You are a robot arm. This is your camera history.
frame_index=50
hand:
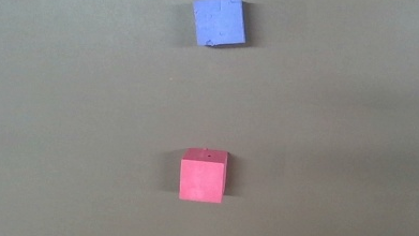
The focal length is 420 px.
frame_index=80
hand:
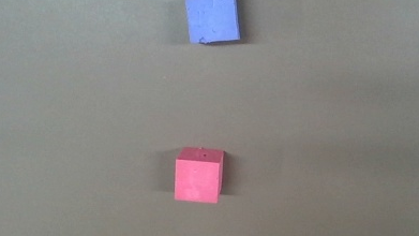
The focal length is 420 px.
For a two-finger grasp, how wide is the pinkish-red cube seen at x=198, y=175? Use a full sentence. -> In reality, the pinkish-red cube seen at x=198, y=175 is 6.6cm wide.
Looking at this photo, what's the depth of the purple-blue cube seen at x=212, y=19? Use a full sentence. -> The camera's distance to the purple-blue cube seen at x=212, y=19 comes out to 52.4cm.
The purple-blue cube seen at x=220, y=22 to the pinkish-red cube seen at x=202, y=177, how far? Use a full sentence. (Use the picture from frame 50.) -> Measured point to point, the purple-blue cube seen at x=220, y=22 and the pinkish-red cube seen at x=202, y=177 are 21.0cm apart.
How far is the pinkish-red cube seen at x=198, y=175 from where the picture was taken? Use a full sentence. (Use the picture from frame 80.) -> Seen from the camera, the pinkish-red cube seen at x=198, y=175 lies at a depth of 56.7cm.
